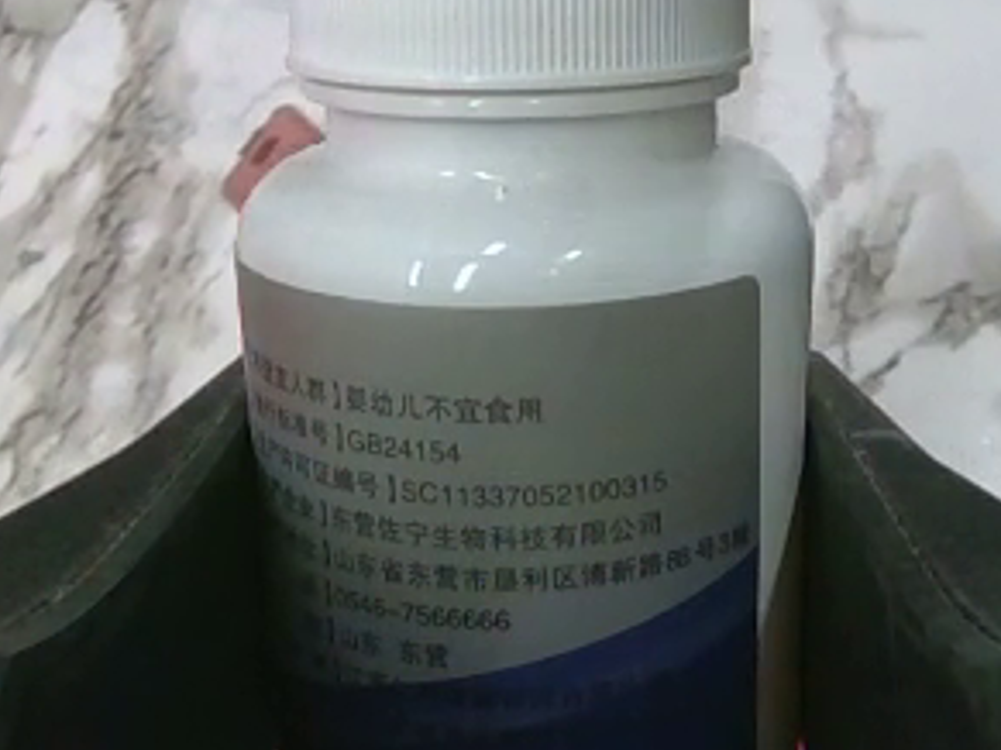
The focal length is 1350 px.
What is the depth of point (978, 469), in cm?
31.7
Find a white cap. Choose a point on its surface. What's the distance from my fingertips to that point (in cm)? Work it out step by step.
Where the fingertips would meet: pixel (546, 386), depth ≈ 14.9 cm
White cap: pixel (483, 1), depth ≈ 9.7 cm
Ahead = object depth - fingertip depth = 9.7 - 14.9 = -5.2 cm
Right of the fingertips ≈ -0.2 cm
Down from the fingertips ≈ -3.4 cm
Total distance = sqrt(ahead^2 + right^2 + down^2) = sqrt((-5.2)^2 + (-0.2)^2 + (-3.4)^2) = 6.2 cm
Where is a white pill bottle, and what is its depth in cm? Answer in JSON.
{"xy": [521, 294], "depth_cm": 9.6}
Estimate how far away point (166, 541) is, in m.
0.10
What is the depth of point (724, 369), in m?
0.10
